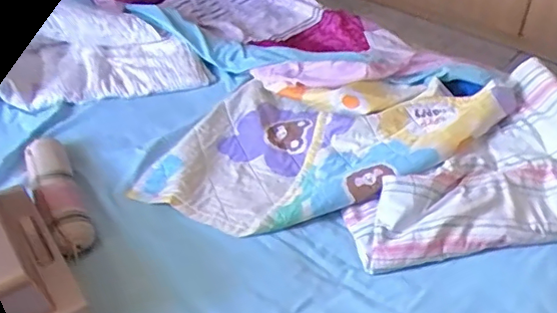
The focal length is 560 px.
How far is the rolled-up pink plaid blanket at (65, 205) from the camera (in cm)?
117.3
